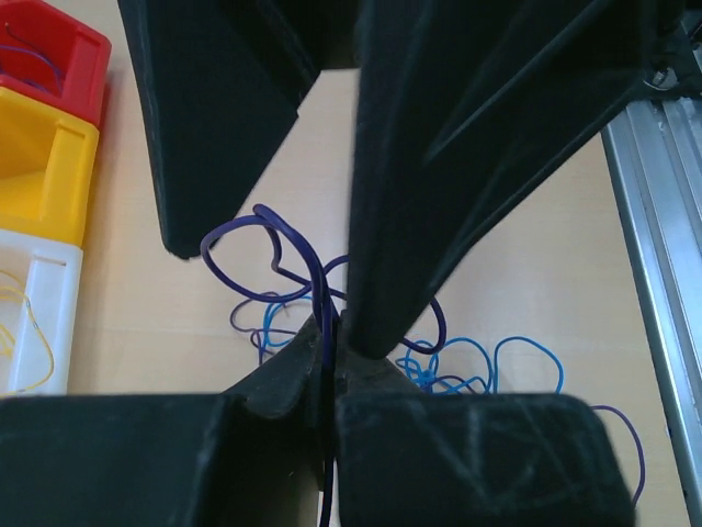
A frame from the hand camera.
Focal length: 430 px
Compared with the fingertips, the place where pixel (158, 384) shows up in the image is lower.
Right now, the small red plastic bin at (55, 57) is 429 millimeters from the gripper tips.
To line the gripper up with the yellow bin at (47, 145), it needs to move 250 millimeters to the left.
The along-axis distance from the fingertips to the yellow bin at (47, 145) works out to 224 millimeters.
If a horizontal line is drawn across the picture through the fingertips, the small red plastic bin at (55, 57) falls above it.
